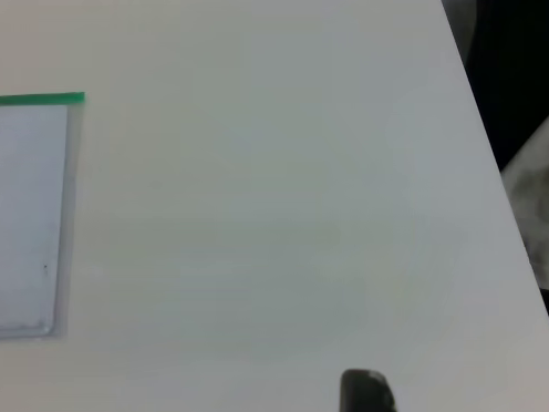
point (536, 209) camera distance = 84 centimetres
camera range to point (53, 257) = 51 centimetres
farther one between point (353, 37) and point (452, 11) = point (452, 11)
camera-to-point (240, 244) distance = 54 centimetres
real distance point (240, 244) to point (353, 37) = 26 centimetres
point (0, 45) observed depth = 63 centimetres
